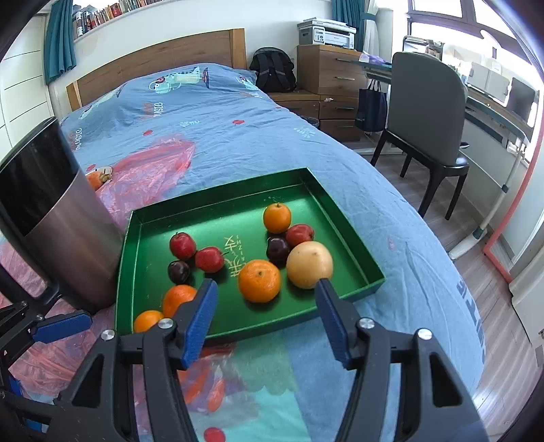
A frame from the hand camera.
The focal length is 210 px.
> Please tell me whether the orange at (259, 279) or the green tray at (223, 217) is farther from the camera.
The green tray, it's more distant.
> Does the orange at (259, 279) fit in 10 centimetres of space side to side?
yes
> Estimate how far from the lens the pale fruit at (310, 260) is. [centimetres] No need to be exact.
It's roughly 21 centimetres from the lens.
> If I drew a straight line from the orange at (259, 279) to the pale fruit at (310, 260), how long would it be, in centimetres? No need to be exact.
Close to 5 centimetres.
